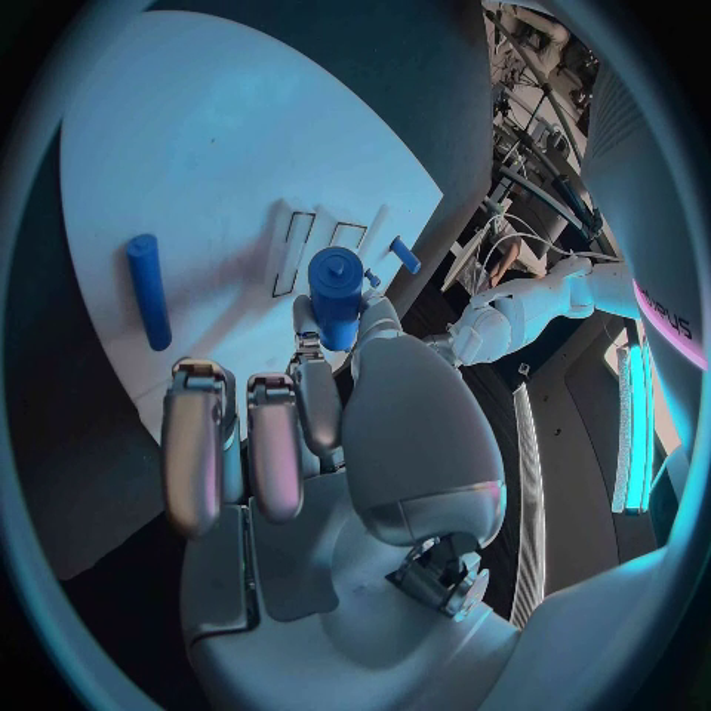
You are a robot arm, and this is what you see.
> What's nearer the camera in this picture, point x=502, y=298 or point x=225, y=323?
Point x=225, y=323 is the nearer one.
> Who is nearer to the camera, point x=221, y=179 or point x=270, y=218?
Point x=221, y=179 is the nearer one.
> Report the depth value at point x=399, y=156.
Depth: 139 millimeters.
> How far back from the lens is point x=304, y=215?
Point x=304, y=215 sits about 106 millimeters away.
> From the camera, how far is point x=267, y=234?
109 millimeters from the camera.
> Give the 3D distance separating point x=304, y=215 and point x=221, y=179.
Just about 51 millimeters.
